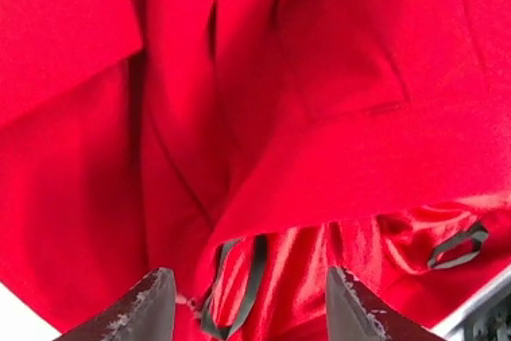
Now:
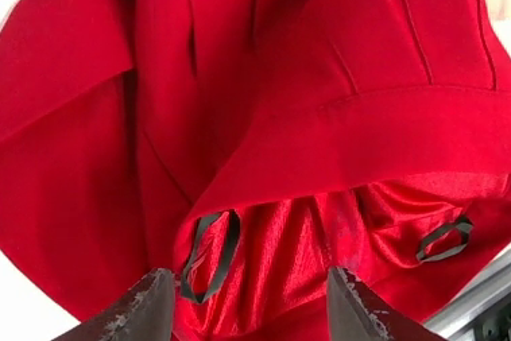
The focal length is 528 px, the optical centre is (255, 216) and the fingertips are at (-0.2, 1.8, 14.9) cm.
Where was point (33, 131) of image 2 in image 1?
[22, 121]
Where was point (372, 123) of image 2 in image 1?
[424, 136]
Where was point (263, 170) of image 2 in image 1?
[299, 186]
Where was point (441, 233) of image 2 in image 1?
[455, 241]
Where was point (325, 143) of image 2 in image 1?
[370, 157]
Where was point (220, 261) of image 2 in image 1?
[245, 290]
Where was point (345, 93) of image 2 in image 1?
[395, 99]
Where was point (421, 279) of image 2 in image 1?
[427, 286]
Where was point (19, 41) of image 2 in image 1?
[8, 8]
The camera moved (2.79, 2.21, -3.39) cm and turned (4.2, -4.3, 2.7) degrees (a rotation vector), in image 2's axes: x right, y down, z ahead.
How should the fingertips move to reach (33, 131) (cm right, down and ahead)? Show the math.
Same point in image 1: (22, 121)
Lens distortion: small
With the camera's turn undone = (22, 121) rotated by (-4.2, 4.3, -2.7) degrees = (67, 172)
Parallax in y = 172 - 131 = 41 px
Pixels from centre = 172 - 216 = -44 px
Depth = (focal length × move down - pixels from centre × move ahead) / parallax = (528 × 2.21 - (-44) × (-3.39)) / 41 = (1166.88 - 149.16) / 41 = 1017.72 / 41 = 24.8 cm
Right of the camera = (x - centre x) × depth / focal length = (33 - 255) × 24.8 / 528 = -10.4 cm
Down from the camera = (y - centre y) × depth / focal length = (131 - 216) × 24.8 / 528 = -4.0 cm
Offset = (right, down, depth) - fingertips = (-10.4, -4.0, 24.8) - (-0.2, 1.8, 14.9) = (-10.2, -5.8, 9.9) cm
Between the fingers? no
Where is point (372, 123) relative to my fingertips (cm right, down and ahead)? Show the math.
Same point in image 1: (424, 136)
Lens distortion: small
With the camera's turn undone = (424, 136) rotated by (-4.2, 4.3, -2.7) degrees = (464, 165)
Parallax in x = 464 - 372 = 92 px
Pixels from centre = 464 - 255 = 209 px
Depth = (focal length × move right - pixels from centre × move ahead) / parallax = (528 × 2.79 - 209 × (-3.39)) / 92 = (1473.12 - (-708.51)) / 92 = 2181.63 / 92 = 23.7 cm
Right of the camera = (x - centre x) × depth / focal length = (372 - 255) × 23.7 / 528 = 5.3 cm
Down from the camera = (y - centre y) × depth / focal length = (123 - 216) × 23.7 / 528 = -4.2 cm
Offset = (right, down, depth) - fingertips = (5.3, -4.2, 23.7) - (-0.2, 1.8, 14.9) = (5.5, -6.0, 8.8) cm
Between the fingers? no
